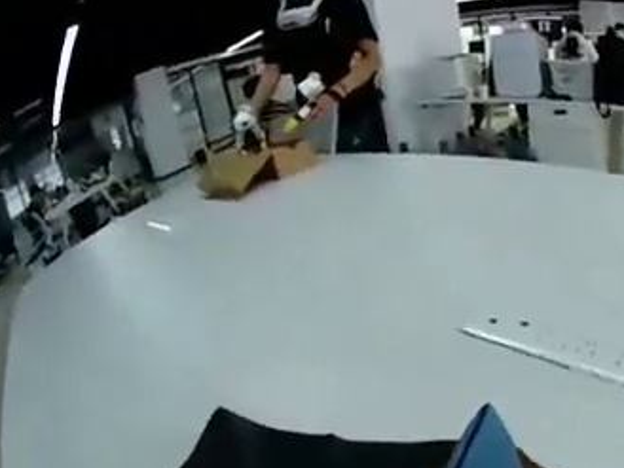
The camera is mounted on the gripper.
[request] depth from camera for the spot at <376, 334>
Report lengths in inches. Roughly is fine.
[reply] Along the camera's viewing axis, the spot at <376, 334> is 17 in out.
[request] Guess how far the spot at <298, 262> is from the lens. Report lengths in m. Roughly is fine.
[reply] The camera is separated from the spot at <298, 262> by 0.65 m.
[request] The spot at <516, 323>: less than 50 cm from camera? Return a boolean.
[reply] true
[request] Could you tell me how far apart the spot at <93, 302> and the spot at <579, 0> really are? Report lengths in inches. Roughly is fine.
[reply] The direct distance between the spot at <93, 302> and the spot at <579, 0> works out to 252 in.
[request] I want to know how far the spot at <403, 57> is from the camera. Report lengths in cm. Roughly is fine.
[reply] The spot at <403, 57> appears at a camera distance of 266 cm.
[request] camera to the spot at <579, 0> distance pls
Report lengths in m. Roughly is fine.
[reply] The spot at <579, 0> sits 4.18 m from the camera.
